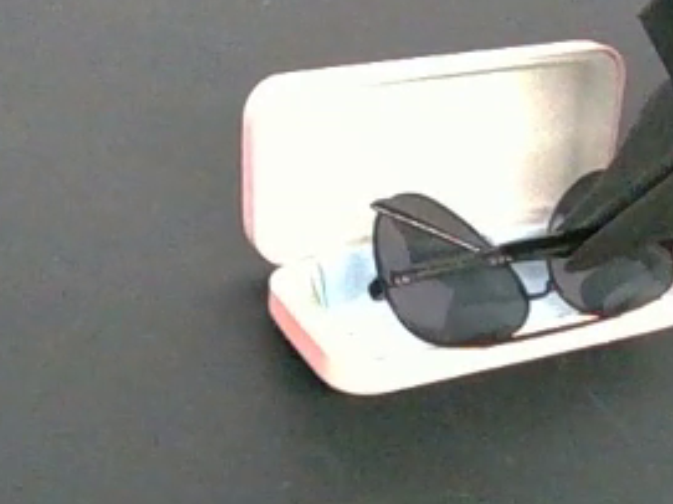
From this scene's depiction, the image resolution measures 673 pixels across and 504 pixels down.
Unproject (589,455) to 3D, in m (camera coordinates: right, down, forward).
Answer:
(0.092, 0.075, 0.390)

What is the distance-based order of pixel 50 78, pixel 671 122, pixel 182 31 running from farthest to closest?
pixel 182 31
pixel 50 78
pixel 671 122

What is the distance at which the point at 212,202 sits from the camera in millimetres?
434

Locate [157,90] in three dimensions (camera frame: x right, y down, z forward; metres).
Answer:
(-0.077, -0.068, 0.473)

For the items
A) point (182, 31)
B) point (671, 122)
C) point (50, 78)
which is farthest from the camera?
point (182, 31)

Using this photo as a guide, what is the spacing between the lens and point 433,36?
549mm

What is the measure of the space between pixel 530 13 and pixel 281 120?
0.903 ft

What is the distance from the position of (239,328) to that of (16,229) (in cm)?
9.1

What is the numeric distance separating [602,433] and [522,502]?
5.0cm

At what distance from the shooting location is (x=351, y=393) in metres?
0.36

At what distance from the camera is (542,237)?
14.93 inches

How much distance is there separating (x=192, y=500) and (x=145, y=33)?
0.787 feet

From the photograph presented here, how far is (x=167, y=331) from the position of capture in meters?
0.39

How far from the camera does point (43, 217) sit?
40.9 centimetres

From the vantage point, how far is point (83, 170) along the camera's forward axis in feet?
1.41

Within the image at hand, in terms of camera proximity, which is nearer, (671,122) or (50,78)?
(671,122)

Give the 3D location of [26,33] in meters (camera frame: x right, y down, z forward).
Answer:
(-0.135, -0.094, 0.479)

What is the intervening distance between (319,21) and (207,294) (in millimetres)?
189

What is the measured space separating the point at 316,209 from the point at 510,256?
2.69 inches

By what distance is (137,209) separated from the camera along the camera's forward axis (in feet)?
1.38

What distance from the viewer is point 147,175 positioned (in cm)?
43.7
